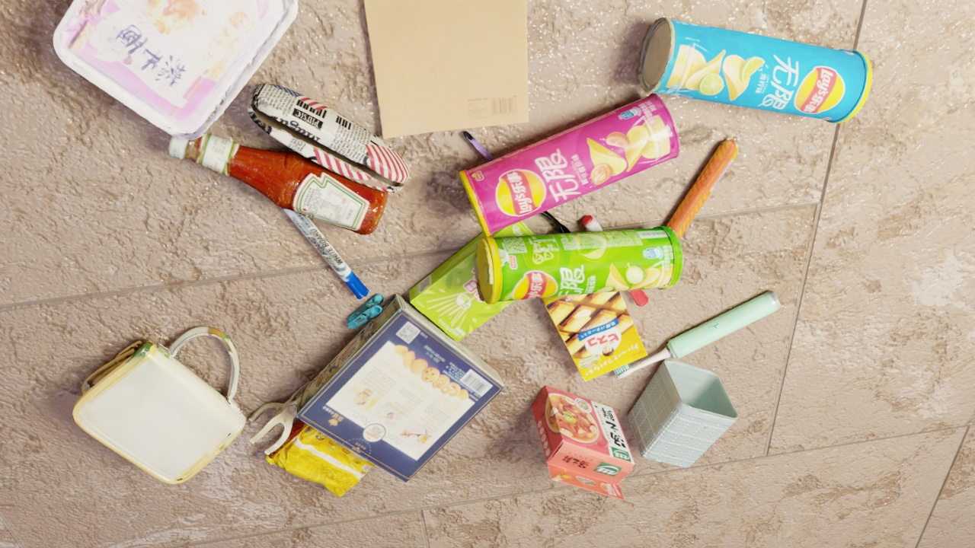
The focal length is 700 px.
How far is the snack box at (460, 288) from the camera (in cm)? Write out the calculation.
Endpoints: (424, 316), (532, 230)
True span ≈ 15.7 cm
Span in the image = √((532 - 424)² + (316 - 230)²) = 138 px
Depth = focal length · true span / span in the image = 700 · 15.7 / 138 = 79.6 cm
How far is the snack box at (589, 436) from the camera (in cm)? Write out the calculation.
Endpoints: (536, 427), (633, 460)
True span ≈ 13.1 cm
Span in the image = √((633 - 536)² + (460 - 427)²) = 102 px
Depth = focal length · true span / span in the image = 700 · 13.1 / 102 = 89.9 cm
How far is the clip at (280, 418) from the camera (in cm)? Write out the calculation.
Endpoints: (310, 382), (249, 442)
True span ≈ 10.7 cm
Span in the image = √((310 - 249)² + (442 - 382)²) = 86 px
Depth = focal length · true span / span in the image = 700 · 10.7 / 86 = 87.1 cm
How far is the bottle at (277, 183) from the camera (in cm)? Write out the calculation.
Endpoints: (174, 137), (377, 225)
True span ≈ 21.6 cm
Span in the image = √((377 - 174)² + (225 - 137)²) = 221 px
Depth = focal length · true span / span in the image = 700 · 21.6 / 221 = 68.4 cm
